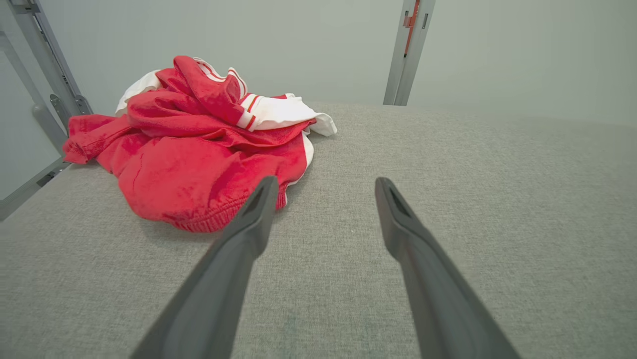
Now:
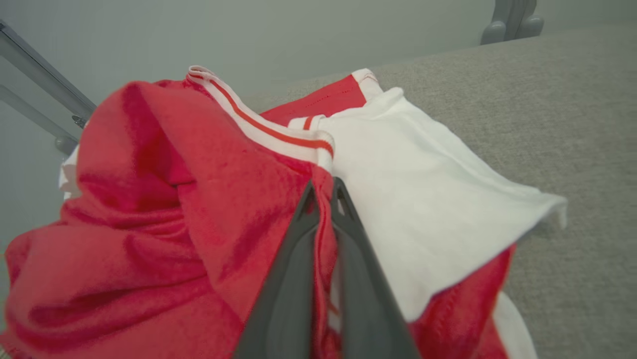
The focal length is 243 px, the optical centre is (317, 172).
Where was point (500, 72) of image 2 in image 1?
[343, 106]
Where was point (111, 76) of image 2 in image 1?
[101, 73]
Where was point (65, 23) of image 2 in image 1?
[84, 26]
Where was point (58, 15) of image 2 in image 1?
[82, 19]
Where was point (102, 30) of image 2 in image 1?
[113, 40]
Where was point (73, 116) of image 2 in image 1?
[52, 95]
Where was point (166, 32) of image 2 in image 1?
[165, 56]
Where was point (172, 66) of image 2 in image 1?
hidden
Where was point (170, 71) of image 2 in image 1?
hidden
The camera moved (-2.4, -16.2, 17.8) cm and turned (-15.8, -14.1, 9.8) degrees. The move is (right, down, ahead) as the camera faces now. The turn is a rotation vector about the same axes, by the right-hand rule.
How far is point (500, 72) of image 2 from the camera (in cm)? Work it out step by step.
Match in image 1: (343, 106)
Lens distortion: small
Corrected for the turn = (343, 106) rotated by (15.8, 14.1, -9.8) degrees = (394, 9)
Parallax in x = 394 − 500 = -106 px
Pixels from centre = 394 − 317 = 77 px
Depth = (focal length × move right − pixels from centre × move ahead) / parallax = (243 × (-2.4) − 77 × 17.8) / (-106) = (-583.2 − 1370.6) / (-106) = -1953.8 / (-106) = 18.4 cm
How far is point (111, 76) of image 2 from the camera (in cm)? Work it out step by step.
Match in image 1: (101, 73)
Lens distortion: too large to triangulate
Estimated depth ≈ 57.4 cm
